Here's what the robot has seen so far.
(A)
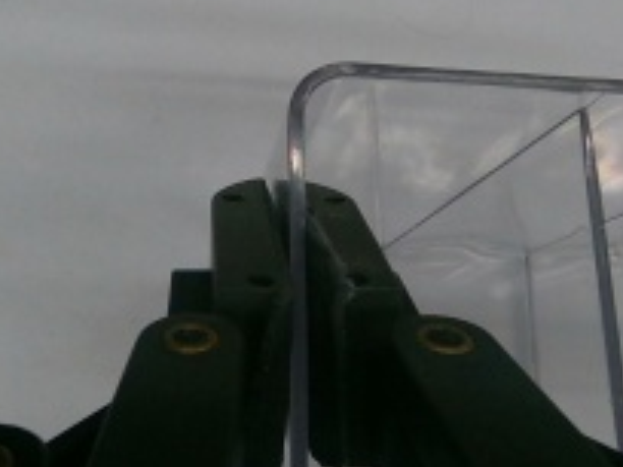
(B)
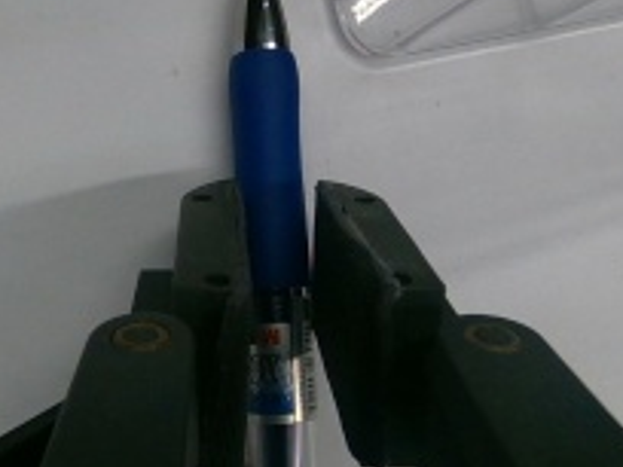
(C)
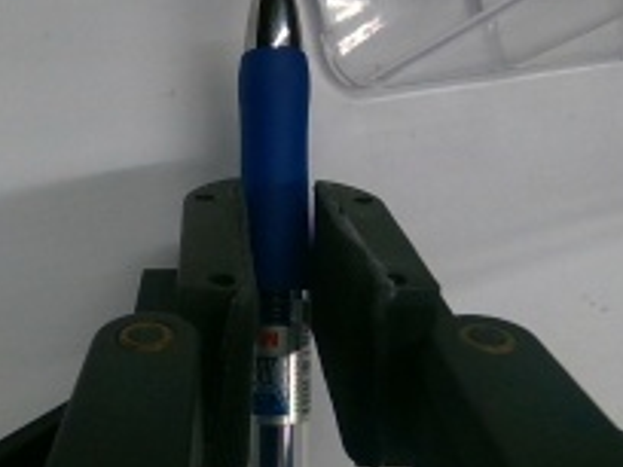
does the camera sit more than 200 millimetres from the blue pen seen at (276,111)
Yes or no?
No.
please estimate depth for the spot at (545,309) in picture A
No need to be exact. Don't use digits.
Two hundred nine millimetres.
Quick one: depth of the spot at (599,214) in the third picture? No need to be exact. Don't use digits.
One hundred fifty-six millimetres.
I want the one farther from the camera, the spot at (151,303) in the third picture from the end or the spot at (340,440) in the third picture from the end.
The spot at (151,303) in the third picture from the end.
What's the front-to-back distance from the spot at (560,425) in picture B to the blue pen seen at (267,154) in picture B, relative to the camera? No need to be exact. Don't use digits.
Thirty-one millimetres.
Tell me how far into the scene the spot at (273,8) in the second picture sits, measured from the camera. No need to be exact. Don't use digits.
One hundred ten millimetres.
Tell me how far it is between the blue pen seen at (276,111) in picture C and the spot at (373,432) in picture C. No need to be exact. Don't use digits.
Forty-six millimetres.
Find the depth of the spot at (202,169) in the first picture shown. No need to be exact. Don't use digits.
One hundred eighty-nine millimetres.
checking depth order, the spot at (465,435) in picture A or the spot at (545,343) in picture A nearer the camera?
The spot at (465,435) in picture A.
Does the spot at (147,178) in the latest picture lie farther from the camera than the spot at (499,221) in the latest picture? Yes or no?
No.
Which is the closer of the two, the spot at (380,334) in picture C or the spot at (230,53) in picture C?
The spot at (380,334) in picture C.
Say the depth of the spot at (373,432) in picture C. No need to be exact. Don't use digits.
Eighty-four millimetres.
